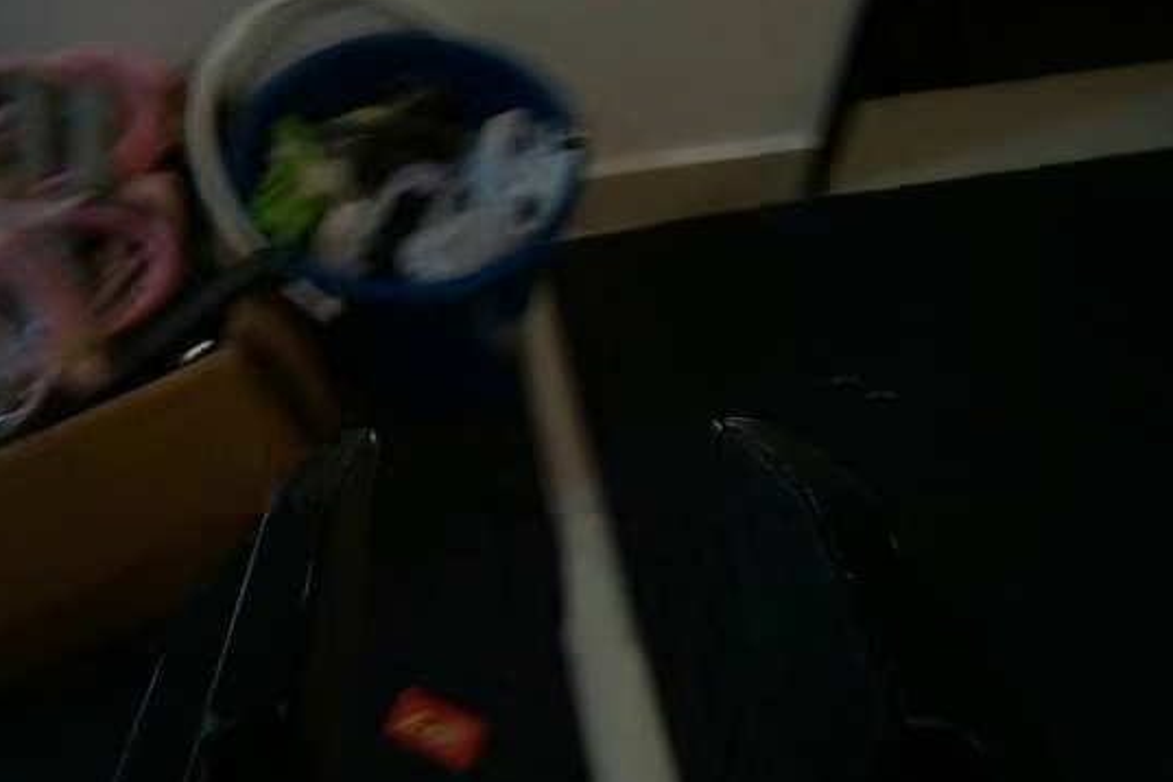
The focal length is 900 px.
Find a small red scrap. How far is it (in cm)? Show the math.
Pixel: (435, 728)
Opposite edges: (392, 708), (483, 751)
Span in pixels = √((483 - 392)² + (751 - 708)²) = 101 px
Real span ≈ 8.5 cm
Depth = focal length × real span / span in pixels = 900 × 8.5 / 101 = 75.7 cm
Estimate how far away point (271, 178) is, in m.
0.74
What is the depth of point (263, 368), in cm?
66.3
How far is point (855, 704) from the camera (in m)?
0.07
